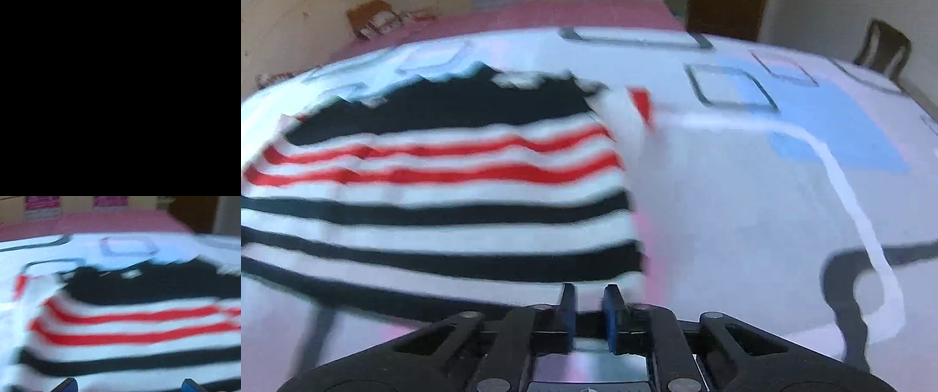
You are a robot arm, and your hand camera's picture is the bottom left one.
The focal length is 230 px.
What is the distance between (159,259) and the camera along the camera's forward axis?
41.3cm

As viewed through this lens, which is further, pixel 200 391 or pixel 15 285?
pixel 15 285

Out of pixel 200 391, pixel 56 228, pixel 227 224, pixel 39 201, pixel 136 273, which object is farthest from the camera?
pixel 227 224

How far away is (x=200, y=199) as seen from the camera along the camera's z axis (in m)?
3.012

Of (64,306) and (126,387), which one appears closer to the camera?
(126,387)

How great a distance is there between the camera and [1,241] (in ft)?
4.614

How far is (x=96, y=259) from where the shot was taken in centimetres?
40.2

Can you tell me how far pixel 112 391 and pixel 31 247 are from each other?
1.258ft

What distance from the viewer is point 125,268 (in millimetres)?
368

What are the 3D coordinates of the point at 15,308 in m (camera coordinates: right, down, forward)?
(-0.132, 0.014, 0.269)

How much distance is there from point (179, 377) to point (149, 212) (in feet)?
6.508

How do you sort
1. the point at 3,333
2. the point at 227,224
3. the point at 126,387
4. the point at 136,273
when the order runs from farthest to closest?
the point at 227,224
the point at 136,273
the point at 3,333
the point at 126,387

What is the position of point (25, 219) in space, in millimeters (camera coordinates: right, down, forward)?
(-1016, -825, 2259)

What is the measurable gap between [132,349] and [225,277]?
0.762ft

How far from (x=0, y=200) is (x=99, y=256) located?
226.8 cm

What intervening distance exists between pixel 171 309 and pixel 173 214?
3067 millimetres

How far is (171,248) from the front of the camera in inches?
18.74

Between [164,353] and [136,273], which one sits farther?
[136,273]

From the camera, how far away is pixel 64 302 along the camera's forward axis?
25.2cm

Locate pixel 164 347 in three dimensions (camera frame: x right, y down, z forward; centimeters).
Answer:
(4.1, 4.8, 20.7)

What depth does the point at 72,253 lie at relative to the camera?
0.427 meters

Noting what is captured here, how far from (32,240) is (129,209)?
2177 mm

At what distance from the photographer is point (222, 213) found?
3151 millimetres
